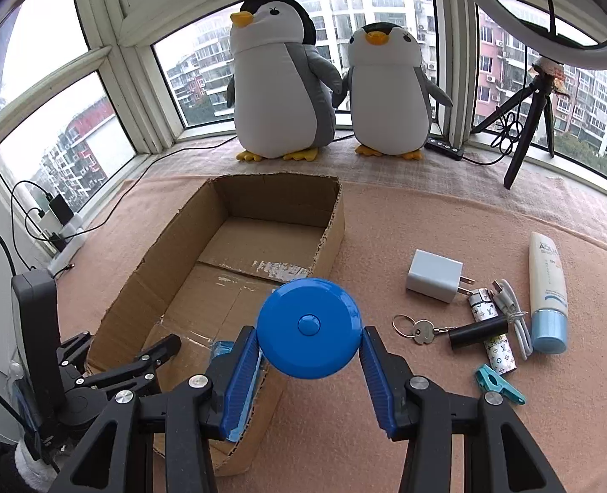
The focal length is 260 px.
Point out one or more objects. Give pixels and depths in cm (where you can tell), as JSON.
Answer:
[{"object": "counter", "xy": [335, 450], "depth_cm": 14.3}, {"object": "teal clip", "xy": [498, 383], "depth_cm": 13.4}, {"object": "black cylinder", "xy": [479, 331], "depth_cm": 15.9}, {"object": "cream tube", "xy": [547, 289]}, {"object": "white cable", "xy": [513, 310]}, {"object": "patterned lighter", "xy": [496, 343], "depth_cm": 15.7}]

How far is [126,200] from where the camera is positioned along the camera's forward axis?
472 millimetres

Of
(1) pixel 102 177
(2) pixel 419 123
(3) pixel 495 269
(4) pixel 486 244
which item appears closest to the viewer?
(3) pixel 495 269

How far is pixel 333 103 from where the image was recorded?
36.5cm

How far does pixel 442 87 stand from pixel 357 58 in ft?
0.529

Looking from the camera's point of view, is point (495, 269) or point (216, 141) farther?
point (216, 141)

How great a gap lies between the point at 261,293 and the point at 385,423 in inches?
7.54

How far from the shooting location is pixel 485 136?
0.358 metres

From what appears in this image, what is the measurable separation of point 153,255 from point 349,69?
35.9 cm

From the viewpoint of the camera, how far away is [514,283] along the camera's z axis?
0.195m

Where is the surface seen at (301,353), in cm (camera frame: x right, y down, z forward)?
(-0.1, 4.5, 10.3)

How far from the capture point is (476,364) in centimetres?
16.0

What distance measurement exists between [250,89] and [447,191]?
1.065 feet

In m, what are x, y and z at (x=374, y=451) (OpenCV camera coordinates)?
(0.050, 0.144, 0.136)

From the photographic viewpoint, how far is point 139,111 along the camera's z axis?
52.1 centimetres

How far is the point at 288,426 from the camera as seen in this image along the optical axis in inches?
6.34

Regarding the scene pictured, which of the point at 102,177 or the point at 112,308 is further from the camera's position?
the point at 102,177

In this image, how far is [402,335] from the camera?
18.3 centimetres
